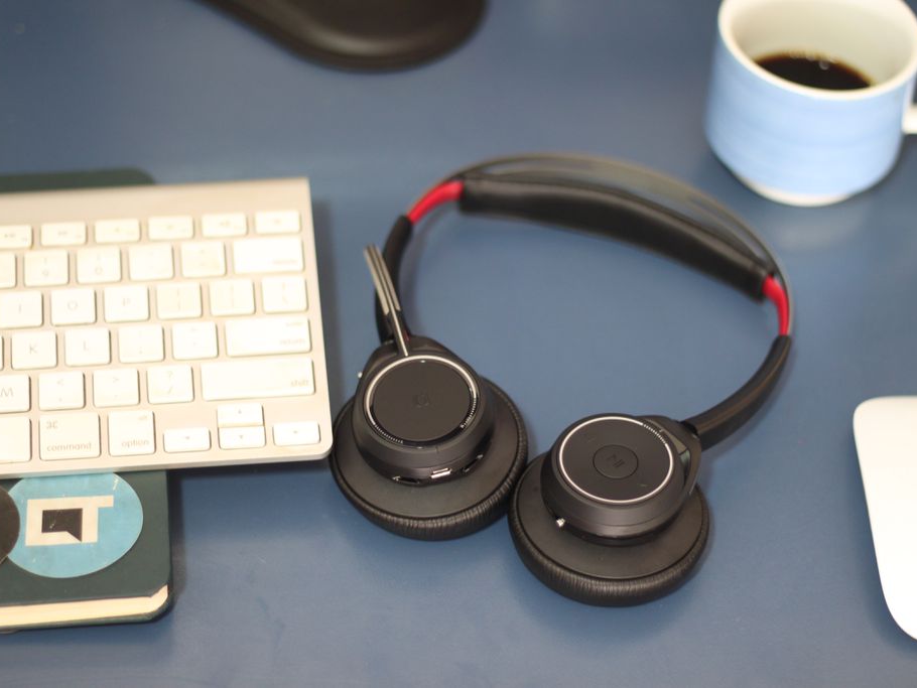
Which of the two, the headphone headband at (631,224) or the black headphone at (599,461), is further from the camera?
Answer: The headphone headband
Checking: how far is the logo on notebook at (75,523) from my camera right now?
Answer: 61.8 cm
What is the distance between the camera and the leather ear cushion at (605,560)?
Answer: 60.2 cm
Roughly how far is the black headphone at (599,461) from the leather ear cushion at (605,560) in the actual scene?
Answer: 3.5 cm
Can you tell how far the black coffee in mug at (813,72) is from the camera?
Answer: 73.4 cm
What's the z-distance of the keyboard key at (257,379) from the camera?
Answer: 63.8 cm
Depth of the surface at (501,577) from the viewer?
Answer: 62.2 cm
